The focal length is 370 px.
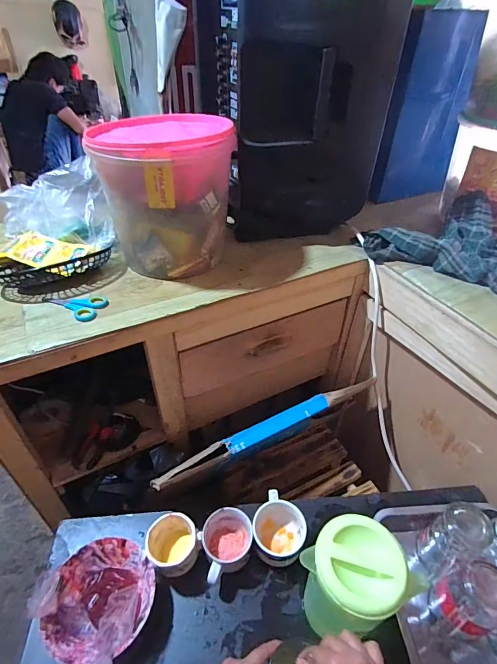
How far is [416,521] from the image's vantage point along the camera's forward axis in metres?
0.693

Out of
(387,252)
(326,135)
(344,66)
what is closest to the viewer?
(344,66)

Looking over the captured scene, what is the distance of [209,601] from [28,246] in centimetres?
72.3

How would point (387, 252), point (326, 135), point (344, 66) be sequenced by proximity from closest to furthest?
point (344, 66) → point (326, 135) → point (387, 252)

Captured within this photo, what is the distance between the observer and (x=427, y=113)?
1.013 meters

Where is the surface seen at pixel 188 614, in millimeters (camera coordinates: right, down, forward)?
(-92, 435, 571)

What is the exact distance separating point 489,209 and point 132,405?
919 millimetres

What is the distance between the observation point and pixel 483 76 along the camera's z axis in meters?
0.769

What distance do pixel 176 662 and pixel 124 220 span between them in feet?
2.304

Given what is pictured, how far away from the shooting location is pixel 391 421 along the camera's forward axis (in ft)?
2.991

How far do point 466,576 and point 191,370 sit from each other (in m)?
0.552

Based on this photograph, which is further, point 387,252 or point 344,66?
point 387,252

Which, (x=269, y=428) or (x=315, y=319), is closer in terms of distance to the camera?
(x=269, y=428)

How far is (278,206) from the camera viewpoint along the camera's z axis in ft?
2.601

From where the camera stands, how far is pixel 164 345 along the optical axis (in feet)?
2.216

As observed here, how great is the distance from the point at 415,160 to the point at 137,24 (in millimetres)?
968

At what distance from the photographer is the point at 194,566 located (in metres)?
0.603

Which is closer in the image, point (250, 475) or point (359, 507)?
point (359, 507)

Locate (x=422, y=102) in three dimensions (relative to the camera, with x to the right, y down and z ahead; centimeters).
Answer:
(46.0, -60.8, 98.2)

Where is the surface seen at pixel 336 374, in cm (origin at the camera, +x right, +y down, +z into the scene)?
(24.3, 11.7, 102.2)

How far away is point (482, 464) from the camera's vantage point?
2.376ft

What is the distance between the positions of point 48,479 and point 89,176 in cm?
61.8

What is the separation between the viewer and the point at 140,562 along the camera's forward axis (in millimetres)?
583
